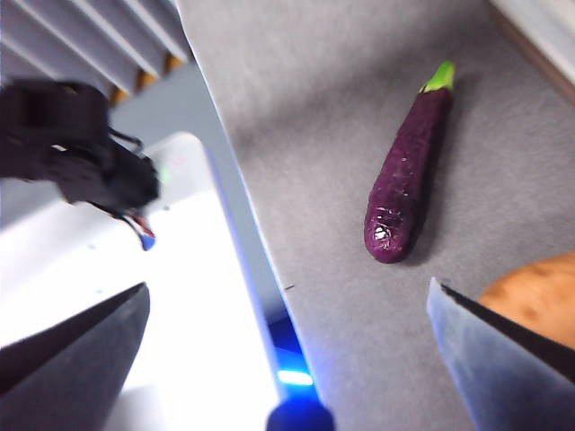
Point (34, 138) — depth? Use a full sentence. Along the camera's viewing axis, point (34, 138) is 29.5 cm out.
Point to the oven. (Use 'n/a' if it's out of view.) n/a
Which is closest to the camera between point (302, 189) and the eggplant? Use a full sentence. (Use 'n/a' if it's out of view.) Of the two, point (302, 189) and the eggplant, the one nearest the camera is the eggplant.
